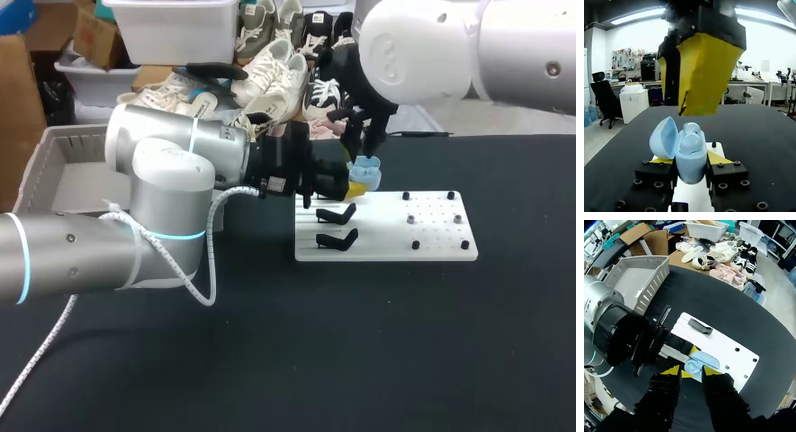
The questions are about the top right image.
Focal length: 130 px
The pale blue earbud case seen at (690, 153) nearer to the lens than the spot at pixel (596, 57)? Yes
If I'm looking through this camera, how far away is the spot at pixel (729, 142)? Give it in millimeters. 320 millimeters or so.
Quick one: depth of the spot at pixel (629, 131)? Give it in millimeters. I'd estimate 397 millimeters.
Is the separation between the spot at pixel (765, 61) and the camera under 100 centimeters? No
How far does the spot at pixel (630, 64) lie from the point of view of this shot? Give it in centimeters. 297.5 centimeters.
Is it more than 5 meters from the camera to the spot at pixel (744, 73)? No
